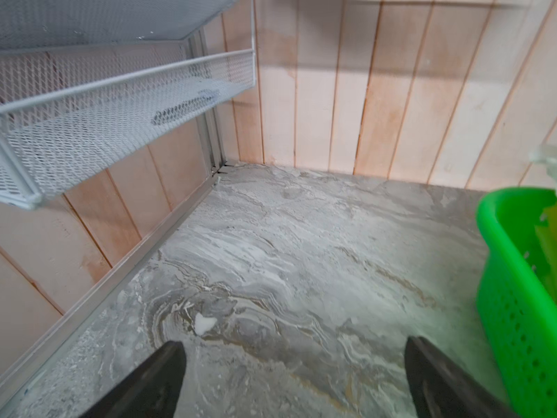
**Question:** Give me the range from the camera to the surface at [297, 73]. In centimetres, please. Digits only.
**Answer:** 38.6

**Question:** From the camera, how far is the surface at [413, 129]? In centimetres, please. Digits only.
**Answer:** 37.9

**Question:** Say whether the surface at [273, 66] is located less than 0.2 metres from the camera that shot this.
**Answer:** no

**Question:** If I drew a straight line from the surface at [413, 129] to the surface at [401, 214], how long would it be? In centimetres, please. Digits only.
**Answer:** 15.8

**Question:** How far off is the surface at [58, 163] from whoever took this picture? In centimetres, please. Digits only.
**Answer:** 14.8

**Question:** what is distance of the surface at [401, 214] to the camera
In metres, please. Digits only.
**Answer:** 0.316

